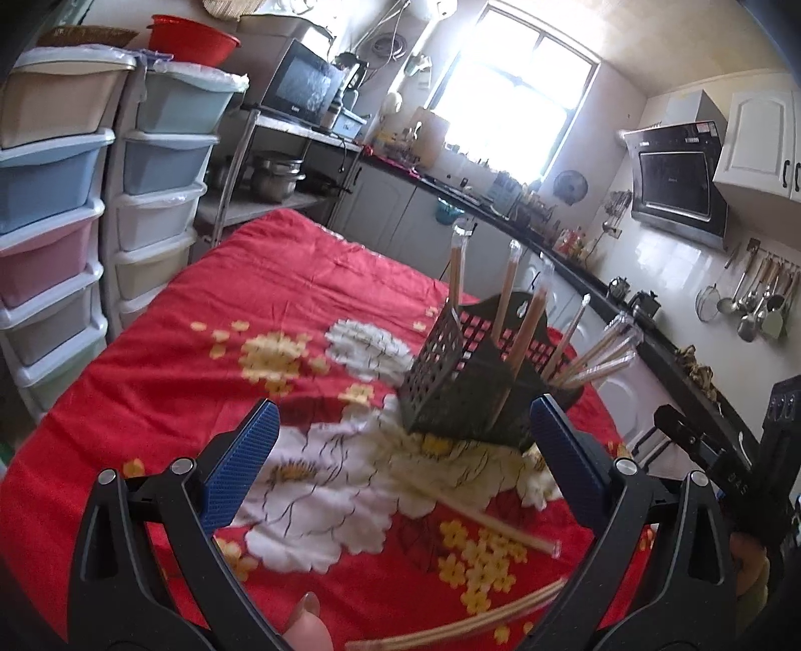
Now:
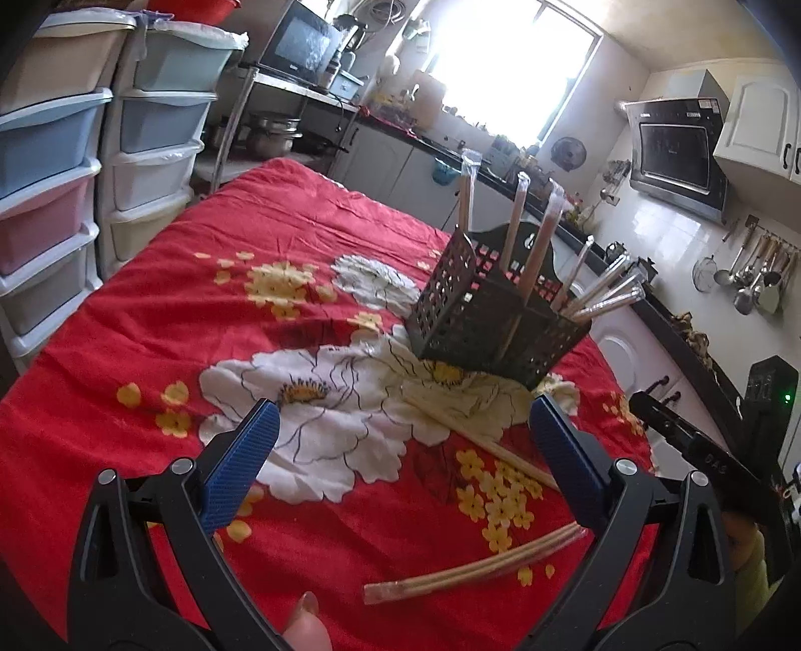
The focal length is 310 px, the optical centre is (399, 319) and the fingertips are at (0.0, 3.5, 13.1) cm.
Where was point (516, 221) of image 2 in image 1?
[508, 291]
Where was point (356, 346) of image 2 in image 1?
[346, 422]
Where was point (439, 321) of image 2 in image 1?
[428, 398]
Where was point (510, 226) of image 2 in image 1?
[502, 296]
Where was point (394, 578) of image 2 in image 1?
[374, 637]
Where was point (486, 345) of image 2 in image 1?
[476, 416]
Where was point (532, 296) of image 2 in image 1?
[522, 367]
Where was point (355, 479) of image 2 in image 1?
[341, 551]
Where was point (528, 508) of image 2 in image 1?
[511, 571]
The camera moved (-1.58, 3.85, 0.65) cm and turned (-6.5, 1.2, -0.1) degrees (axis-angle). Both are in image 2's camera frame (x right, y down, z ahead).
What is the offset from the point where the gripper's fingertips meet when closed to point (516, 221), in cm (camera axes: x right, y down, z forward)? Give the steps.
Same point in image 1: (508, 291)
Lens distortion: too large to triangulate
Depth by eye ≈ 28.7 cm
Right of the camera ≈ 11.9 cm
Down from the camera ≈ -9.9 cm
From the fingertips = (right, down, depth) - fingertips = (11.9, -9.9, 28.7) - (0.0, 3.5, 13.1) = (11.9, -13.4, 15.6) cm
If I closed now, would that point be between the fingertips? no
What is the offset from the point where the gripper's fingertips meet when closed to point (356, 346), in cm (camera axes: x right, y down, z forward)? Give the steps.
Same point in image 1: (346, 422)
Lens distortion: too large to triangulate
Depth by eye ≈ 26.5 cm
Right of the camera = (x - centre x) × depth / focal length = (356 - 399) × 26.5 / 310 = -3.7 cm
Down from the camera = (y - centre y) × depth / focal length = (346 - 319) × 26.5 / 310 = 2.3 cm
From the fingertips = (right, down, depth) - fingertips = (-3.7, 2.3, 26.5) - (0.0, 3.5, 13.1) = (-3.7, -1.2, 13.4) cm
If I closed now, would that point be between the fingertips? no
